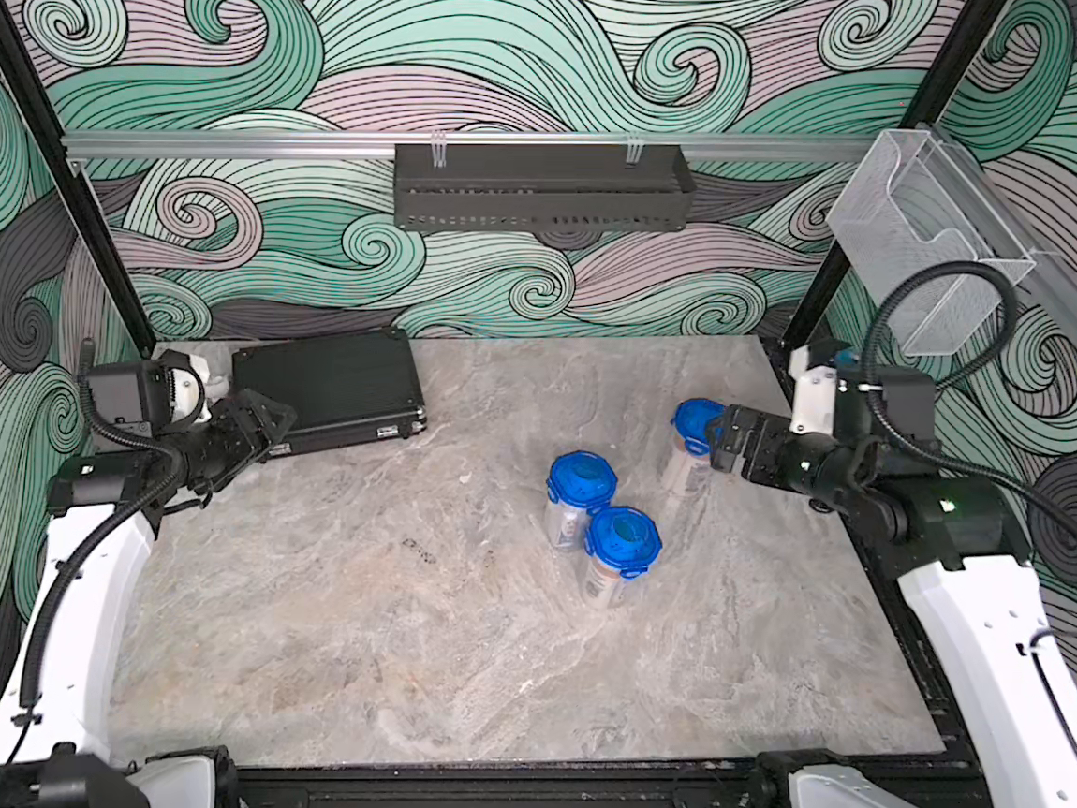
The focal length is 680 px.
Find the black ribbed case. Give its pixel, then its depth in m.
(353, 388), 1.134 m
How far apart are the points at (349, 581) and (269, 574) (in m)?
0.114
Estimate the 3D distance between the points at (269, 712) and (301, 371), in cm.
52.4
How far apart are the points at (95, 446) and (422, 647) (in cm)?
49.5
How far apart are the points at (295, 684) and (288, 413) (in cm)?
35.6
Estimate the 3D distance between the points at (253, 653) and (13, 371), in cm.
48.8
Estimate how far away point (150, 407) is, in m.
0.600
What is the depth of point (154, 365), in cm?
60.7
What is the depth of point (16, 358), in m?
0.908
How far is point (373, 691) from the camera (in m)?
0.851
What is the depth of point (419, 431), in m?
1.085
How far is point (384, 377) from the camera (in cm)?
111.0
